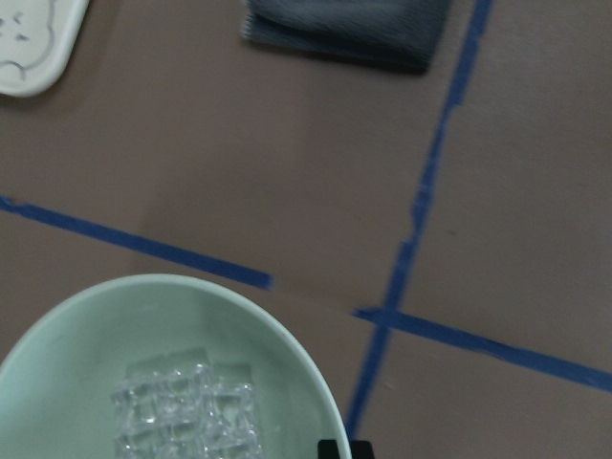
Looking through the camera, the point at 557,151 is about 25.2 centimeters away.
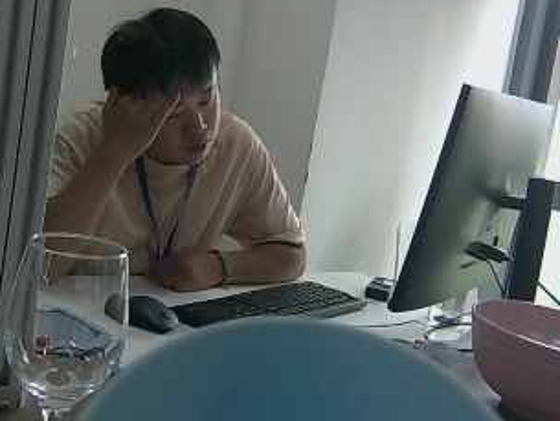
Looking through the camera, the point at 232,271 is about 171.8 centimeters away.
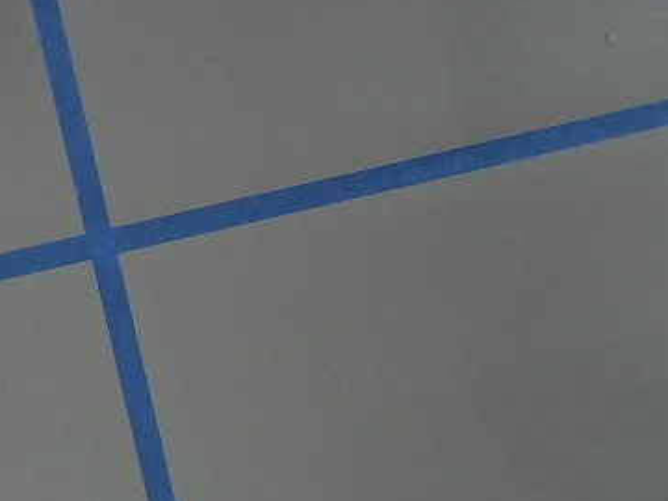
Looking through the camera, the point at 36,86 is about 32.1 centimeters away.
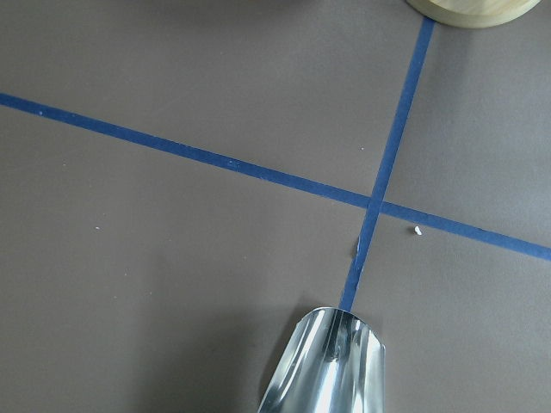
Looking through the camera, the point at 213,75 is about 33.3 centimeters away.
